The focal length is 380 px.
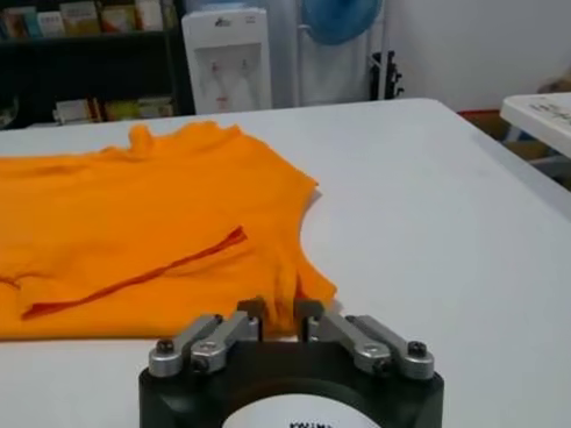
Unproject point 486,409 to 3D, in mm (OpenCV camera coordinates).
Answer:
(96, 94, 186)

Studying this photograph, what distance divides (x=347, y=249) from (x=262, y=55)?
49.01 inches

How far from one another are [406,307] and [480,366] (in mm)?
51

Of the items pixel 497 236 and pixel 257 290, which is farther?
pixel 497 236

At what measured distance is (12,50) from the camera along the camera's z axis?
63.02 inches

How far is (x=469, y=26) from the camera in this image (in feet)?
5.684

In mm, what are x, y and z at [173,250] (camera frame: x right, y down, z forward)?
(-88, 29, 295)

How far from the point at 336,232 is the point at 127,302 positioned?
168mm

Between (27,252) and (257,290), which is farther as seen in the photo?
(27,252)

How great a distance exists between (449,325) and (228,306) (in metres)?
0.138

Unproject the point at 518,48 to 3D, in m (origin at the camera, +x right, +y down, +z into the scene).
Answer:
(1.043, -0.745, 1.791)

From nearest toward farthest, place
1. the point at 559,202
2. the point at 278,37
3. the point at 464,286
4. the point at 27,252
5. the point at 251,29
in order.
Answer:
1. the point at 464,286
2. the point at 27,252
3. the point at 559,202
4. the point at 251,29
5. the point at 278,37

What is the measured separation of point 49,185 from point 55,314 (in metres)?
0.229

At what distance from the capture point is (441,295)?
251mm

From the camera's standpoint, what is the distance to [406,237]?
1.001 feet

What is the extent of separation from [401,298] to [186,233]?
174 millimetres

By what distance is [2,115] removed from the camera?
1629mm

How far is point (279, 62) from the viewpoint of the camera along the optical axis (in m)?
1.751

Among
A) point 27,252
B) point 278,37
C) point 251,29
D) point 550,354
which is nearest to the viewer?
point 550,354

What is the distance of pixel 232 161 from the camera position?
436 mm

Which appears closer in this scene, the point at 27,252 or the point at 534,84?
the point at 27,252

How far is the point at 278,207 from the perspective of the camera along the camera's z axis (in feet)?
1.113

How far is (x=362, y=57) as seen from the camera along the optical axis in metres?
1.767
